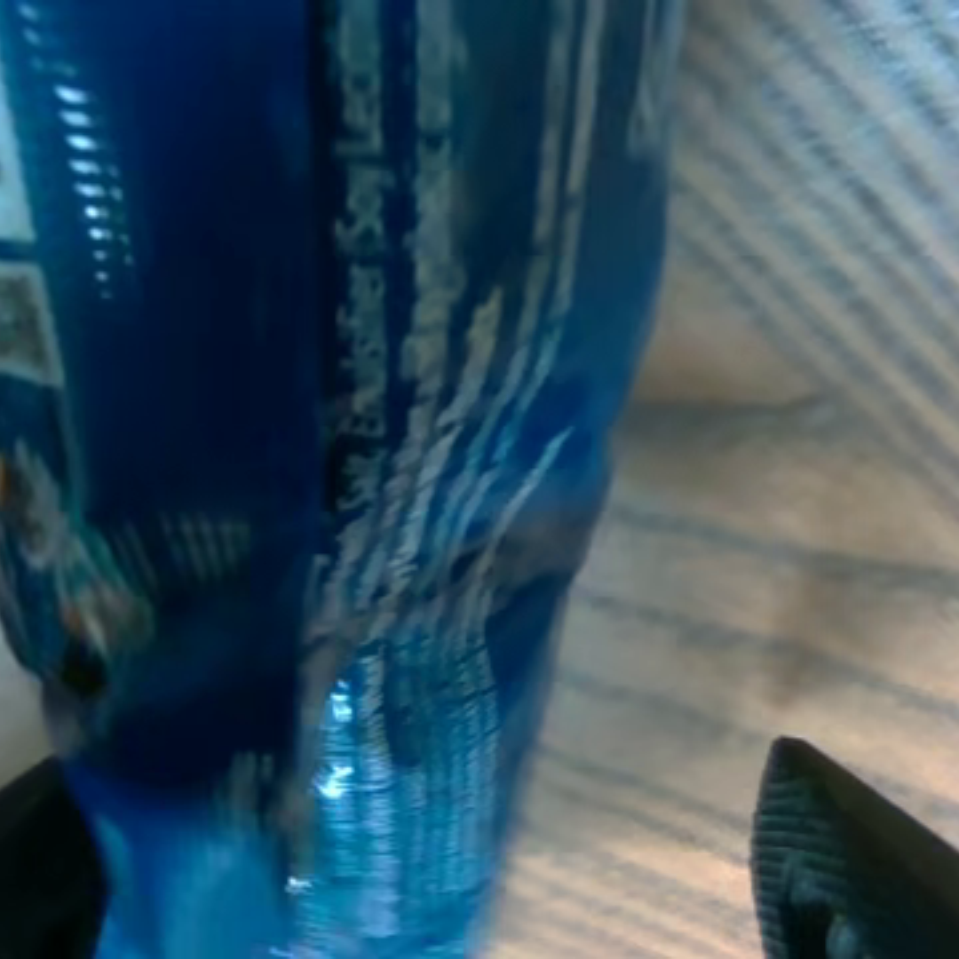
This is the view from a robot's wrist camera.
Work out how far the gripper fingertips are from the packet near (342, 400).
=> 2.2 in
